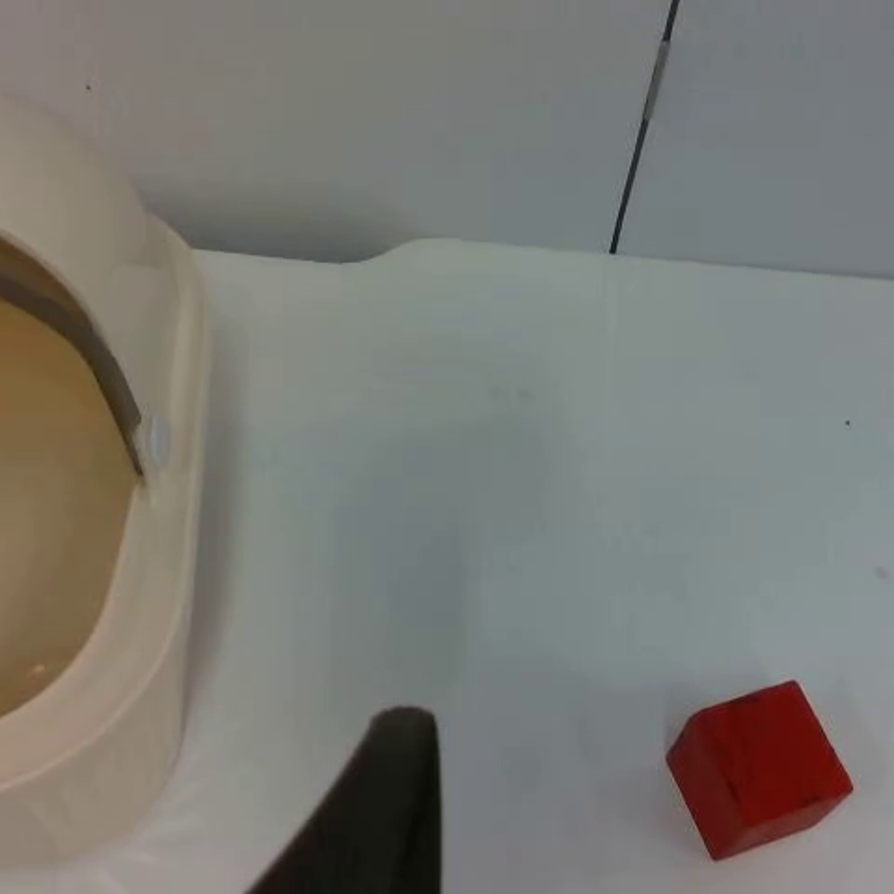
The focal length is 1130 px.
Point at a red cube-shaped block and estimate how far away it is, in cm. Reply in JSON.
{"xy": [762, 764], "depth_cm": 45.4}
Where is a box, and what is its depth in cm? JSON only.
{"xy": [157, 559], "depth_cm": 38.0}
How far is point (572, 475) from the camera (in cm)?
59.3
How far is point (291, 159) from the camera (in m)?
0.638
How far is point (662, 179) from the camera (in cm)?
63.9
